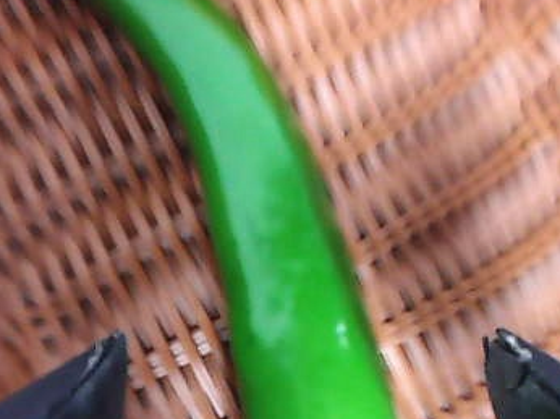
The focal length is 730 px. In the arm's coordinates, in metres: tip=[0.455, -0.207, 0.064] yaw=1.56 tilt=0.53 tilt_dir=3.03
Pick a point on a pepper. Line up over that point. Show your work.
Pepper: at (267, 258)
Where the gripper would land: (309, 356)
Gap right in the image ≈ -0.008 m
Gap up in the image ≈ 0.018 m
Image right, in the arm's axes = (cos(yaw), sin(yaw)) = (cos(1.56), sin(1.56)) = (0.011, 1.000)
Image up, in the arm's axes = (-sin(yaw), cos(yaw)) = (-1.000, 0.011)
Move = gap right × image right + gap up × image up = -0.008 × (0.011, 1.000) + 0.018 × (-1.000, 0.011) = (-0.018, -0.008) m
Target = tip + move = (0.455, -0.207) + (-0.018, -0.008) = (0.437, -0.215) m
Distance to move = √((-0.018)² + (-0.008)²) = 0.01970 m
Already lined up (within 0.02 m)? 0.01970 < 0.02, so yes
